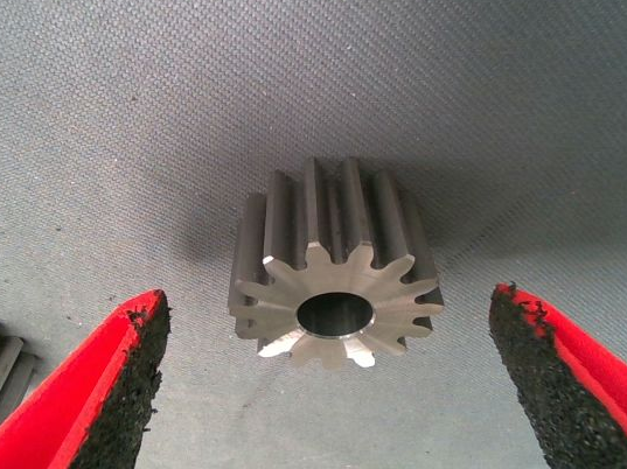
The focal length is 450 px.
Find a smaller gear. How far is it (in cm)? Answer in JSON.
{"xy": [333, 272], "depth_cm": 7.9}
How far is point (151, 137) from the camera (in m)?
0.090
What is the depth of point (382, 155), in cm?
9.3
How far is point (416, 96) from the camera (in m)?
0.085
